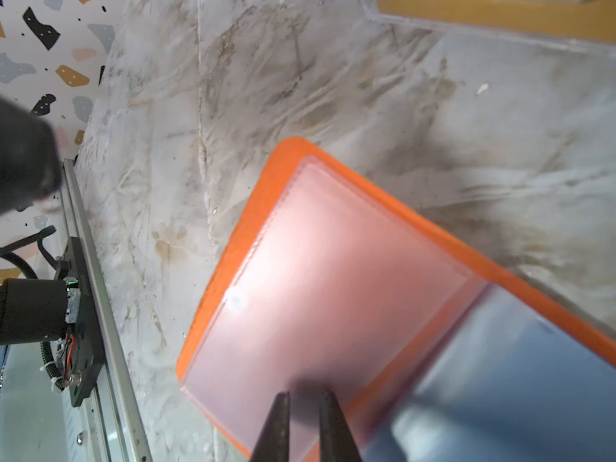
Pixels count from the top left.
the holder seen at (335, 277) lateral offset from jaws (inches; use signs: + is right): 0.4
Wrist camera up/down from the gripper axis toward the holder seen at (335, 277): up
fingertip plane to the holder seen at (335, 277) (inches): 0.4
